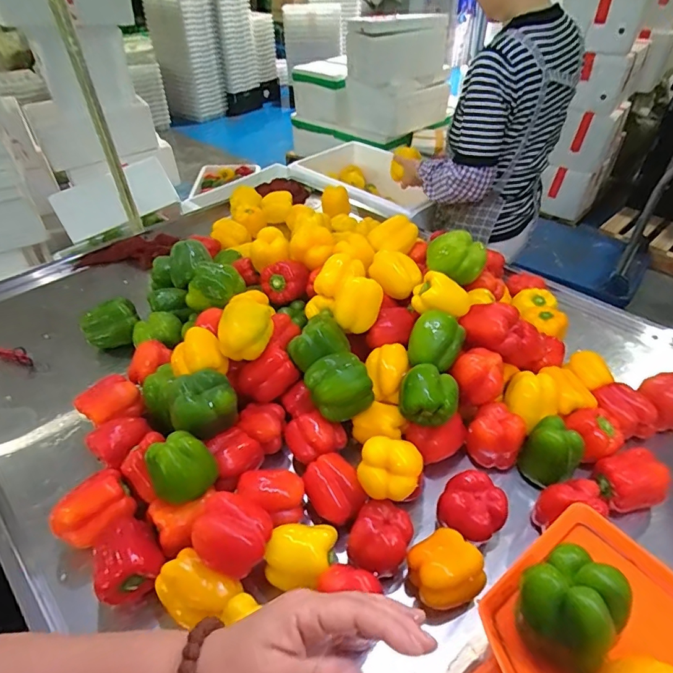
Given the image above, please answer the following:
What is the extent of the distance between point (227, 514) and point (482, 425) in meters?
0.376

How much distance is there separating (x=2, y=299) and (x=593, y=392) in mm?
1332

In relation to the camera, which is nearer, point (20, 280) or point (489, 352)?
point (489, 352)

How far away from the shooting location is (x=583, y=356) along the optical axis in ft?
2.749

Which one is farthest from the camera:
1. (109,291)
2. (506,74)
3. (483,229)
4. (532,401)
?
(483,229)

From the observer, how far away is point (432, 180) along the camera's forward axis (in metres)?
1.208

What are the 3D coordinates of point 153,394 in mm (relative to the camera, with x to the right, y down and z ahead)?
(-296, 93, 740)

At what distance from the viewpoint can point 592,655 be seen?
1.226 ft

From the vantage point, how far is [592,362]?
0.834 metres

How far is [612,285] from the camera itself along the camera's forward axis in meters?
2.282

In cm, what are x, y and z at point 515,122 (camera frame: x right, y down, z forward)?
(41.1, -49.2, 105.1)

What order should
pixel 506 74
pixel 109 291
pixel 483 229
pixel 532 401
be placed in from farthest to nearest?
pixel 483 229, pixel 109 291, pixel 506 74, pixel 532 401

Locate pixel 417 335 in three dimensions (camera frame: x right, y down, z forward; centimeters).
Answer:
(12.8, -0.1, 72.0)

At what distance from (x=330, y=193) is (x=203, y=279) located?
0.610m

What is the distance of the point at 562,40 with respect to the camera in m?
1.054

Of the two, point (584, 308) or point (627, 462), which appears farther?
point (584, 308)

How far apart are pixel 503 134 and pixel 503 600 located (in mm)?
984

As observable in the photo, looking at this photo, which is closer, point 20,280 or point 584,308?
point 584,308

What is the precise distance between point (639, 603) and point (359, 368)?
416 mm

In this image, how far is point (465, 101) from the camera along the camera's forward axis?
1.081 metres

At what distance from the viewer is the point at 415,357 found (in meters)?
0.712

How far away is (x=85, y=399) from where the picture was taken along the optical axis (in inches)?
28.48

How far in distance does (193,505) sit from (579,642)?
43.3cm
